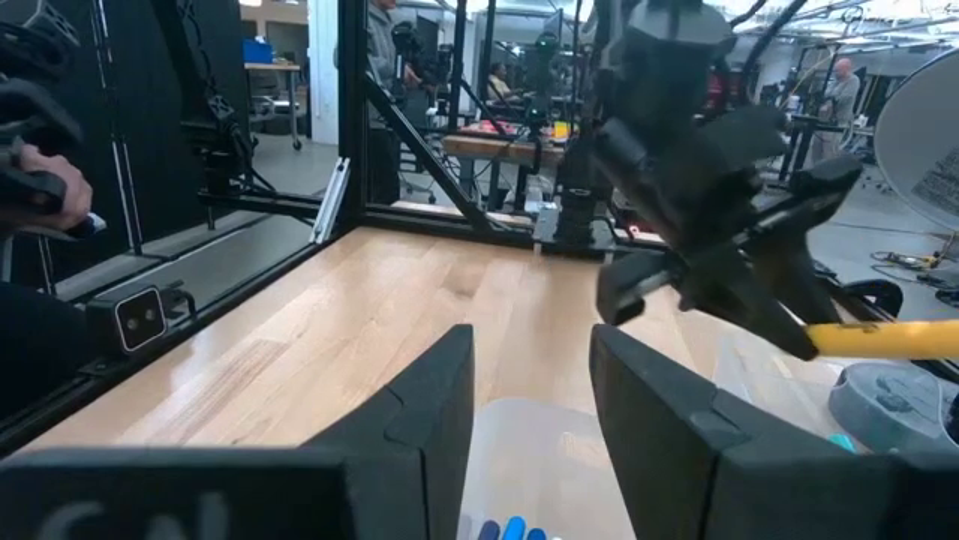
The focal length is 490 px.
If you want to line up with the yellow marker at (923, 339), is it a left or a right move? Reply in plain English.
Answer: My answer: right.
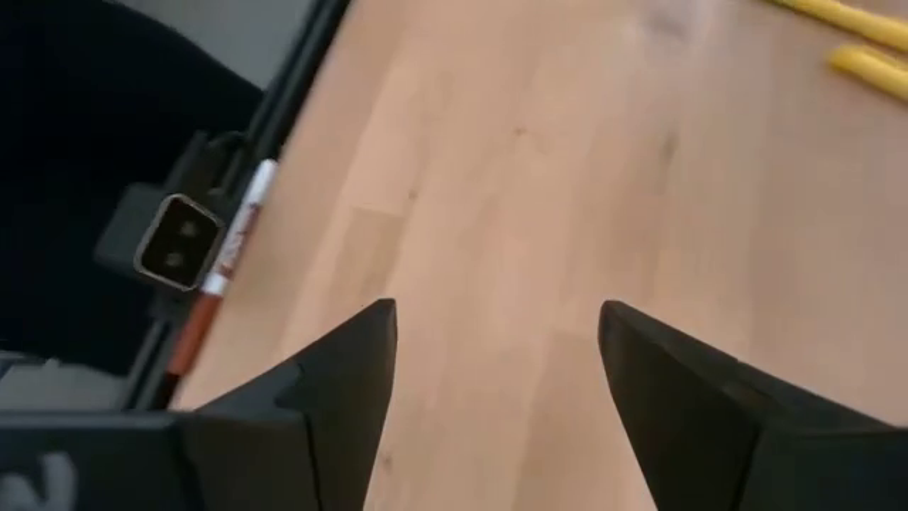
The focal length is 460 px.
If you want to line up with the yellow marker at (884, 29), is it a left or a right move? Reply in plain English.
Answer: My answer: right.
